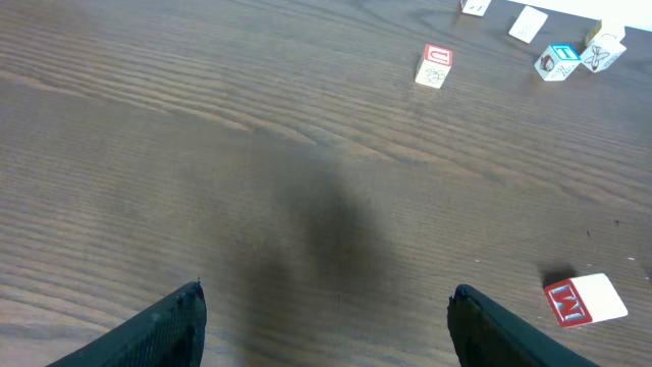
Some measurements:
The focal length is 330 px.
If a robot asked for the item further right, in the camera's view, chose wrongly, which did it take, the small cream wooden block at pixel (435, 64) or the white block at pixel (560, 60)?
The small cream wooden block
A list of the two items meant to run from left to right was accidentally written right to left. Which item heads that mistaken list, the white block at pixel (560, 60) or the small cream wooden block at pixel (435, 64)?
The white block
